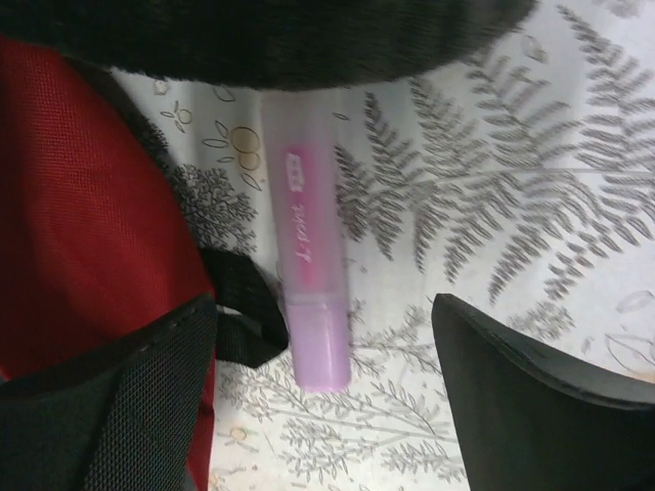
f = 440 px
Along the tool's pointing axis, how far past the tip is the pink pen near <297, 113>, in cm?
5.4 centimetres
Estimate how far the pink pen near <297, 113> sits to the left or right of the gripper tips. Measure in cm.
1.0 centimetres to the left
